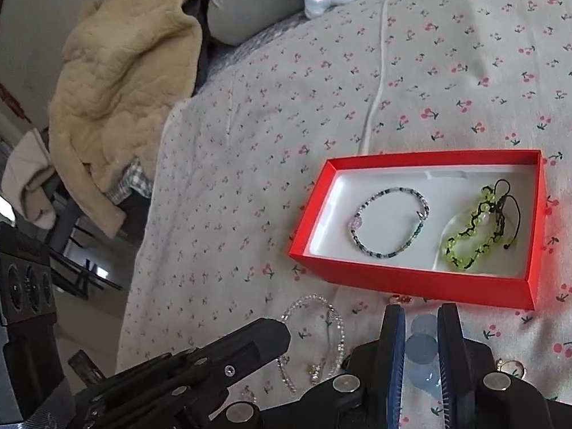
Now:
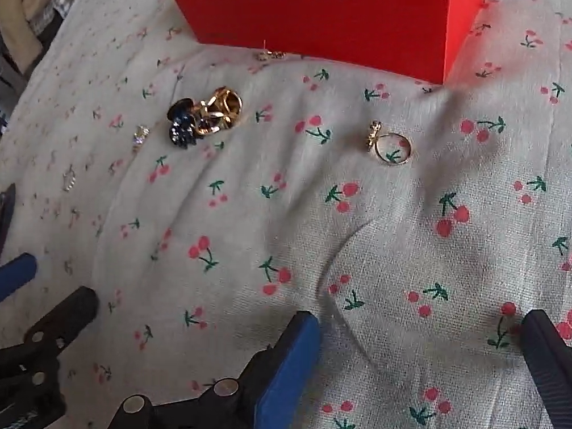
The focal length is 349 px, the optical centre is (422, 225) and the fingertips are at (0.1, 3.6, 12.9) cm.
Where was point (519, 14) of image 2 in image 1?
out of view
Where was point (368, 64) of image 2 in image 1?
[478, 303]
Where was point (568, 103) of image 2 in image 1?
out of view
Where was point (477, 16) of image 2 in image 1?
[546, 227]
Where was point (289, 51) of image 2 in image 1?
[414, 295]
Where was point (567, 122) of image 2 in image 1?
out of view
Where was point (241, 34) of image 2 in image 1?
[369, 287]
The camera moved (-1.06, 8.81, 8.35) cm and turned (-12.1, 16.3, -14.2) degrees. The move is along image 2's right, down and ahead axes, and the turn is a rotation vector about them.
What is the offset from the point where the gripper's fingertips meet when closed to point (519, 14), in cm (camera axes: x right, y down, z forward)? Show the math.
Same point in image 1: out of view, so can't triangulate
Estimated depth: about 18.1 cm
Right of the camera: about 6.0 cm
Down from the camera: about -13.0 cm
Offset = (right, down, depth) - fingertips = (6.0, -13.0, 18.1) - (0.1, 3.6, 12.9) = (5.9, -16.6, 5.2) cm
Between the fingers? no
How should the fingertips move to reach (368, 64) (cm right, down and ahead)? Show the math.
Same point in image 1: (478, 303)
Lens distortion: too large to triangulate
Estimated depth: about 16.4 cm
Right of the camera: about -2.8 cm
Down from the camera: about -8.2 cm
Offset = (right, down, depth) - fingertips = (-2.8, -8.2, 16.4) - (0.1, 3.6, 12.9) = (-2.9, -11.8, 3.5) cm
Between the fingers? no
